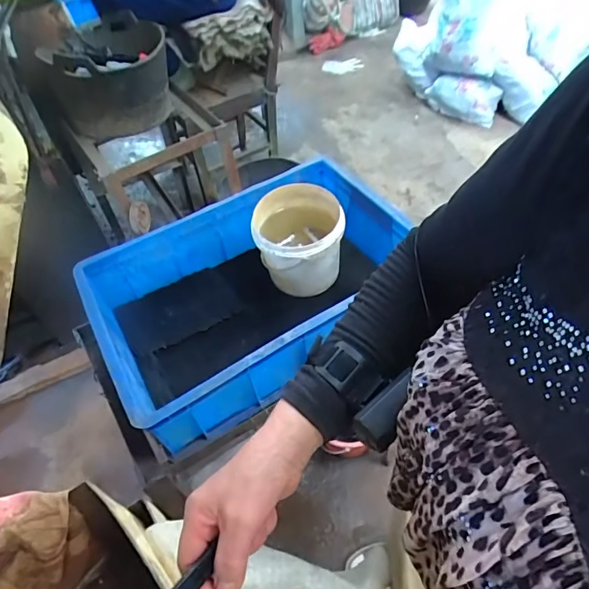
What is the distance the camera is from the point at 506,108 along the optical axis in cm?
251.9

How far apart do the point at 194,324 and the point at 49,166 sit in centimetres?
69.2

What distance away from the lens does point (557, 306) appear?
23.6cm

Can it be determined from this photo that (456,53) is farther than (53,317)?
Yes

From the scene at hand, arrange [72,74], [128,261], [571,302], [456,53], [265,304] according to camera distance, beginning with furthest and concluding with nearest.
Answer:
[456,53]
[72,74]
[265,304]
[128,261]
[571,302]

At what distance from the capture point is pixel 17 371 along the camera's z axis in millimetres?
1498

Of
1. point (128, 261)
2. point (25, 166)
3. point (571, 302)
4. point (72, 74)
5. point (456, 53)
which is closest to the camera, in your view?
point (571, 302)

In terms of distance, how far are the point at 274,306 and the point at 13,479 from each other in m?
1.11

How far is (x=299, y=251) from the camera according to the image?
743 mm

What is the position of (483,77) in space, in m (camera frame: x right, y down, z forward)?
(1.039, -1.193, 2.494)

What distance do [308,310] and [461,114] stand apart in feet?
7.16

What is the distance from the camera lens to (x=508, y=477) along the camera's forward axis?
227mm

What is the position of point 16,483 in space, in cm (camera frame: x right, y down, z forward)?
(-84.8, 57.5, 138.5)

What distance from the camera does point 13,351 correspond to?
58.08 inches

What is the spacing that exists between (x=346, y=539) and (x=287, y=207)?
0.87 m

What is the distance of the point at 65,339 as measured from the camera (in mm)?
1614

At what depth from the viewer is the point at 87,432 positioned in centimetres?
138.5

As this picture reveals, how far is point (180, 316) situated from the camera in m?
0.84

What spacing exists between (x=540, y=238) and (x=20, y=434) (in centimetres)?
161.4

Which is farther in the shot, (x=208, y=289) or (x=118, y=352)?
(x=208, y=289)

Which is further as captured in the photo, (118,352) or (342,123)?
(342,123)

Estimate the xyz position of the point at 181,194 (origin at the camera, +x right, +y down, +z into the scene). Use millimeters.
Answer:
(-506, -445, 2025)

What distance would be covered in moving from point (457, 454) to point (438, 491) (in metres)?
0.03
